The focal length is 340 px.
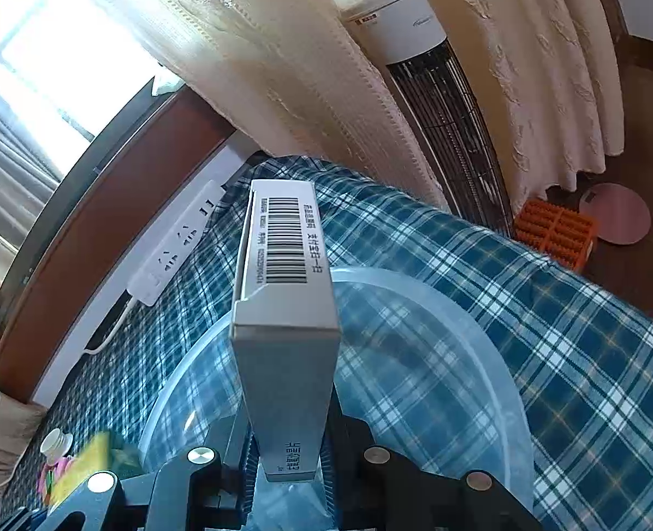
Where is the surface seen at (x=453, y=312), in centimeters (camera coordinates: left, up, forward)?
(-4.9, -1.7, 12.1)

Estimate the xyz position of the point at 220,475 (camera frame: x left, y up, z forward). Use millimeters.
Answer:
(25, -50, 66)

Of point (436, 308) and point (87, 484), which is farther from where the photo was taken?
point (436, 308)

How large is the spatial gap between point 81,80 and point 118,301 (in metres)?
1.79

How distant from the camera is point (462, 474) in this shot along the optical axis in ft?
0.35

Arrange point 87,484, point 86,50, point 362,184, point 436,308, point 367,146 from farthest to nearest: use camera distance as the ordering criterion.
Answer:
point 86,50, point 367,146, point 362,184, point 436,308, point 87,484

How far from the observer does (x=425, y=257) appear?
0.18m

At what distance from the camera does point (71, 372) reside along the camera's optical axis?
1.584ft

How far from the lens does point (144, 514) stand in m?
0.05

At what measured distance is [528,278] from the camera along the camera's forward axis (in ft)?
0.46

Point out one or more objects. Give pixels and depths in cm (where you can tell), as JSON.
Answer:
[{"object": "bowl", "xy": [482, 335], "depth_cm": 10.9}, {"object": "yellow box", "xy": [94, 458]}, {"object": "grey box", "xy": [285, 346], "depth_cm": 5.7}, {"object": "tower fan", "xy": [411, 23]}]

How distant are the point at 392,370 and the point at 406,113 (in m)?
0.39

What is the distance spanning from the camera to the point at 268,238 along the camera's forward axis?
0.08 metres

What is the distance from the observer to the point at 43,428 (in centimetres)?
44.8

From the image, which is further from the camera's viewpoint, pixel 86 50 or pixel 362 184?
pixel 86 50

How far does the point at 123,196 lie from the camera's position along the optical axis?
441mm

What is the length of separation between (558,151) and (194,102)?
96.9cm

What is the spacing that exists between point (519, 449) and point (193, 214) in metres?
0.42
